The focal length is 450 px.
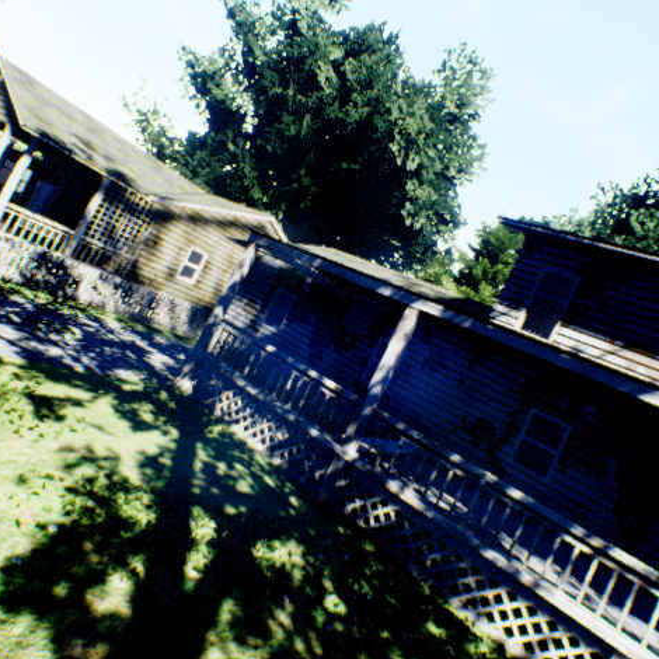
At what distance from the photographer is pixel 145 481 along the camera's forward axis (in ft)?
21.7

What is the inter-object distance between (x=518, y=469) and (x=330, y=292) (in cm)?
830

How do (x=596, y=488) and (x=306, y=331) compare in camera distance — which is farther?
(x=306, y=331)

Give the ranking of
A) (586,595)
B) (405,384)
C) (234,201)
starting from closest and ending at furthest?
1. (586,595)
2. (405,384)
3. (234,201)

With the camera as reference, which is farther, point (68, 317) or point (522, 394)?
point (68, 317)

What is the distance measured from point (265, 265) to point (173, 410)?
9605mm

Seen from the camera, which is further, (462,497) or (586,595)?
(462,497)

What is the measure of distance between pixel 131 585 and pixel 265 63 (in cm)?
5076

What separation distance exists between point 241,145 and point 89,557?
49614 mm

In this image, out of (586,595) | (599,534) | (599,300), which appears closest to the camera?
(586,595)

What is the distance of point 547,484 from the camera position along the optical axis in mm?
11369

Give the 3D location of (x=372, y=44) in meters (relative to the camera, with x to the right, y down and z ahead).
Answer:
(4.54, -29.98, 45.03)

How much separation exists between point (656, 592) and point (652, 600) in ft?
14.3

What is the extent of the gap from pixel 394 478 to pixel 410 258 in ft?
155

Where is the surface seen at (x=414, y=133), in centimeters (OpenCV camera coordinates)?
(801, -1844, 4069)

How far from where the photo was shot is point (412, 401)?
13.7 meters

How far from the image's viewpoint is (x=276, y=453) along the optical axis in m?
9.85

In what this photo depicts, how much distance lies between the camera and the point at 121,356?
11941 millimetres

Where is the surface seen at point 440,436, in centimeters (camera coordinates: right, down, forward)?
(324, 303, 1301)

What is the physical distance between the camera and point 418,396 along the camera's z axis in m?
13.6

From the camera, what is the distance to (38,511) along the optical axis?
5019mm

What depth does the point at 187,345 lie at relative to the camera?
17576 millimetres

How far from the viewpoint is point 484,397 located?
12632 mm
